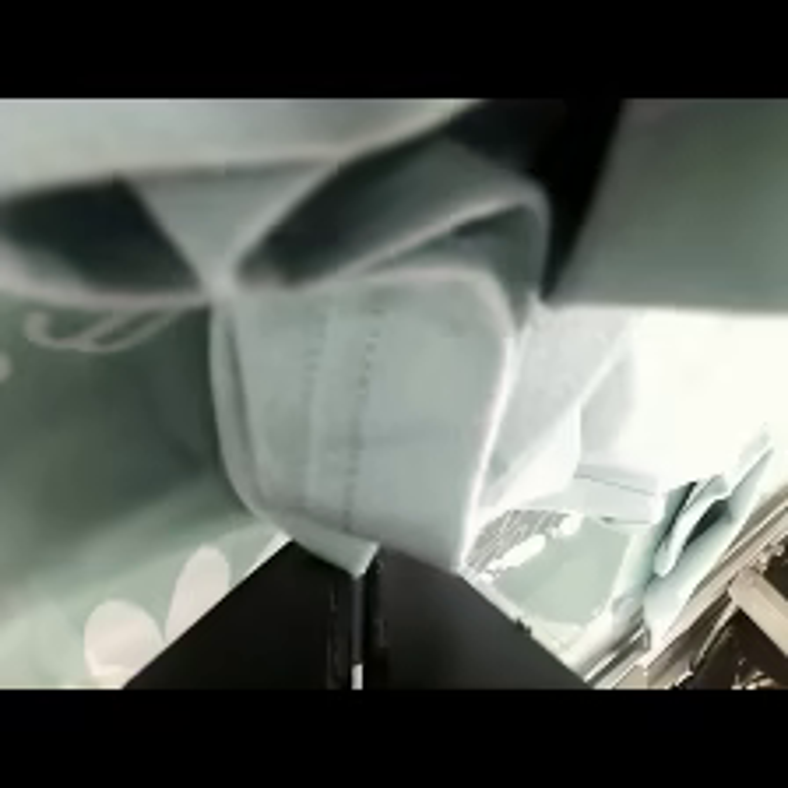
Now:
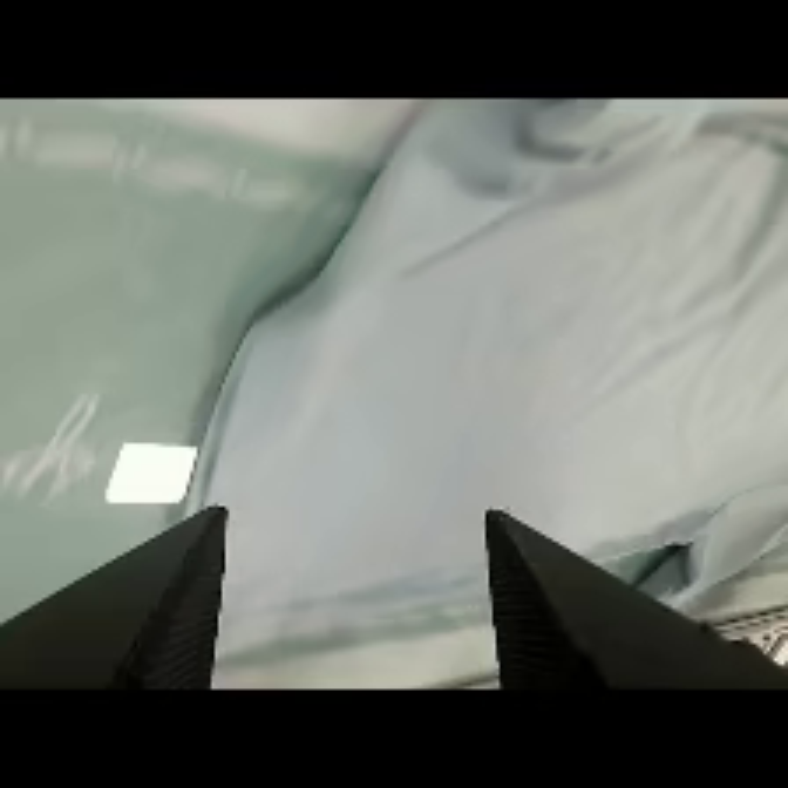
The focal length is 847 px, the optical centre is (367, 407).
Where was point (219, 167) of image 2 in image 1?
out of view
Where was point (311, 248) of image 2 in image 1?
out of view
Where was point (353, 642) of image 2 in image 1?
out of view
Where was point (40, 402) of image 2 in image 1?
out of view
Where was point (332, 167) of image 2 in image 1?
out of view
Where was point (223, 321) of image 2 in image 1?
out of view
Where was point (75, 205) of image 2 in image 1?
out of view
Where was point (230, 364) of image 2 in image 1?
out of view
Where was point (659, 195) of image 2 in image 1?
out of view
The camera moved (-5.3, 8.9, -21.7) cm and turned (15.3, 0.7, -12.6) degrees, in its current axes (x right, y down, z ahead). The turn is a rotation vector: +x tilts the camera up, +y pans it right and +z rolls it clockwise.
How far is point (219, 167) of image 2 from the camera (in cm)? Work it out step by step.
In image 1: out of view, so can't triangulate
Depth by eye ≈ 27.7 cm
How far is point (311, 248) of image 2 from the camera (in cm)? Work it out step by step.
In image 1: out of view, so can't triangulate
Depth by eye ≈ 31.3 cm
